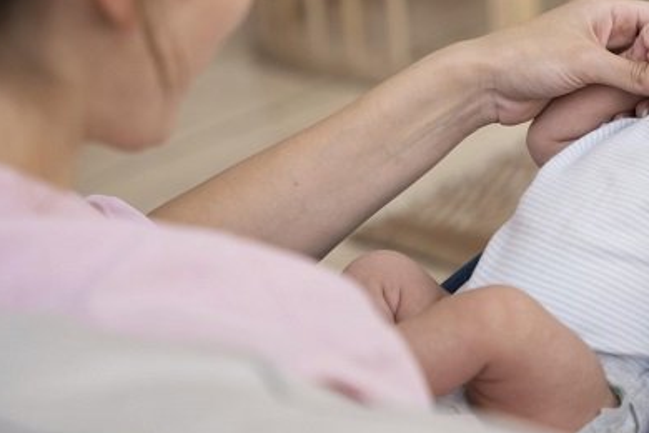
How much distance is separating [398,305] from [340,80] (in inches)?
84.8

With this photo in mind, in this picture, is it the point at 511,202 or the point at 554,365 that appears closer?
the point at 554,365

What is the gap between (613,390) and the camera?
54.4 inches

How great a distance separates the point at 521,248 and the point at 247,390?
2.73 feet

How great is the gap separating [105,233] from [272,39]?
2976 mm

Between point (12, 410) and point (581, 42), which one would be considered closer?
point (12, 410)

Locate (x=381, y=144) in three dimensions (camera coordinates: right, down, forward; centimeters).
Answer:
(5, -7, 150)

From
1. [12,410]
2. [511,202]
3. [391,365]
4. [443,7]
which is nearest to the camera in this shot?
[12,410]

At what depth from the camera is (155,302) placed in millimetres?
801

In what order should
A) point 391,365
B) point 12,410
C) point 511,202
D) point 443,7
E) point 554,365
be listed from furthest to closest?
point 443,7
point 511,202
point 554,365
point 391,365
point 12,410

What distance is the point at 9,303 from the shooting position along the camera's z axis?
2.67ft

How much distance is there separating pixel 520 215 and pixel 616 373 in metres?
0.21

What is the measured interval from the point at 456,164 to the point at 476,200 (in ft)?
0.68

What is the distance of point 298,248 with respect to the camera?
1.47 m

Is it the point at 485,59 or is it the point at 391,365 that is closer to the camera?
the point at 391,365

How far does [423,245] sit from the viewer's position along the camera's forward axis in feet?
9.00

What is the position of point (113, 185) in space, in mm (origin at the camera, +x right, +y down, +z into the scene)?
(-394, -58, 3079)

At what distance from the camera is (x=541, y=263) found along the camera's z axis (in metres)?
1.48

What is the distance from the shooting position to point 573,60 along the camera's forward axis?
153cm

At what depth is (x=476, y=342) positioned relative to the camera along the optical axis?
1.30m

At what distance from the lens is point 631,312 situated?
4.65ft

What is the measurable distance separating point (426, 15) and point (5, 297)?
3164 millimetres

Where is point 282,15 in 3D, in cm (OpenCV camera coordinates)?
(-10, -46, 375)
